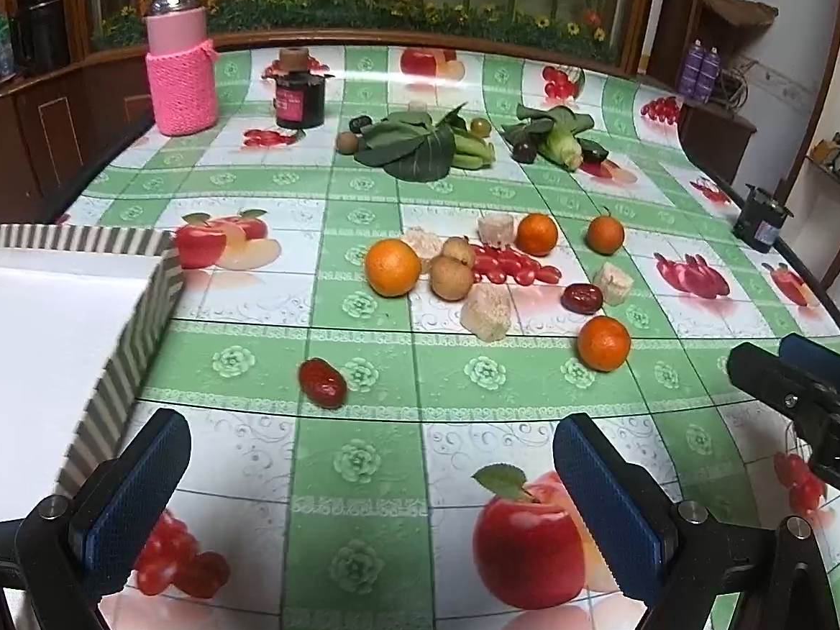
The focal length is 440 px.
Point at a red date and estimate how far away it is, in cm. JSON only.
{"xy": [322, 384], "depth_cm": 20.3}
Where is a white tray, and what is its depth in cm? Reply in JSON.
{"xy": [6, 371], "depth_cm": 18.8}
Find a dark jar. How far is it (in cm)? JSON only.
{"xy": [298, 104], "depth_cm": 44.8}
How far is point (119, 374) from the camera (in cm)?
17.6
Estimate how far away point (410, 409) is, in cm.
21.2
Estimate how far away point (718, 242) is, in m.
0.367
